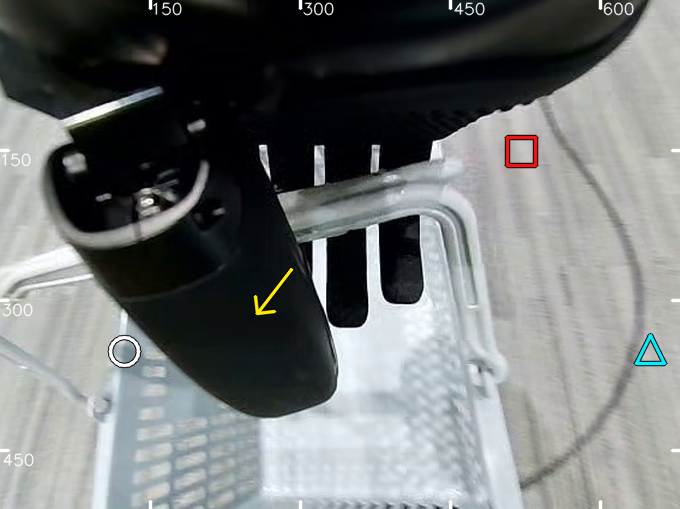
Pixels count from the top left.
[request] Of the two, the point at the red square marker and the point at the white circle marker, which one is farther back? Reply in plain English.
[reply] The point at the red square marker is the farther one.
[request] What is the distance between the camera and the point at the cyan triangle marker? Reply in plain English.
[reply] It's 55.9 cm away.
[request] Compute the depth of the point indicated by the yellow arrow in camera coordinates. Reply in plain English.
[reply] 6.8 cm or so.
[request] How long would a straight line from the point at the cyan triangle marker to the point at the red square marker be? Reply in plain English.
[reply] That's roughly 41.6 cm.
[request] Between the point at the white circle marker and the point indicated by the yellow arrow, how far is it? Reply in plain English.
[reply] I get 26.2 cm.
